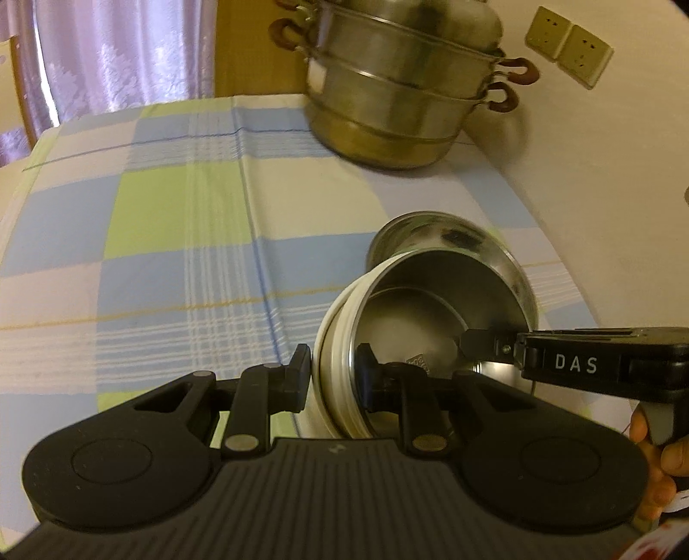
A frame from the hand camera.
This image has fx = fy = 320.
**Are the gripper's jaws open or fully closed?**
Partly open

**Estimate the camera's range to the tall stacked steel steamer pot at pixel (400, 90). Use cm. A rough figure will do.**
34 cm

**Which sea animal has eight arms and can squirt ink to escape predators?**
The octopus has eight arms and can squirt ink to escape predators.

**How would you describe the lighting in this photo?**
The scene is softly lit, with a brighter area near the curtain at the top left.

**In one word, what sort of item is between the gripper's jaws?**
Bowls

